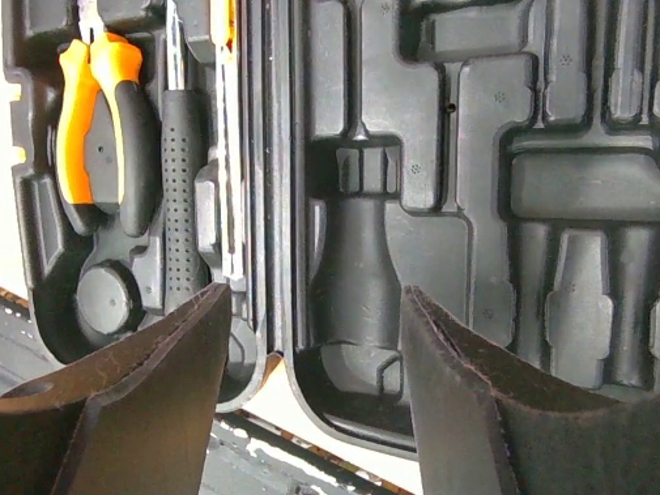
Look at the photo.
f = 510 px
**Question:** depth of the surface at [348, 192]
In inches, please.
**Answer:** Roughly 8.0 in.

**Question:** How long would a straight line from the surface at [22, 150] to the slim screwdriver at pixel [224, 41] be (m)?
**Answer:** 0.126 m or so.

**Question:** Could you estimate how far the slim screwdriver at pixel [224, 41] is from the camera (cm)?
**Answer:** About 20.0 cm from the camera.

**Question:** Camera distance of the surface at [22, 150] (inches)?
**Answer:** About 9.9 in from the camera.

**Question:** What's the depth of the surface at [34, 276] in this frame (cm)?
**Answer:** I'd say 25.9 cm.

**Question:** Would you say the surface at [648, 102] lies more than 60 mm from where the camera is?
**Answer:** Yes.

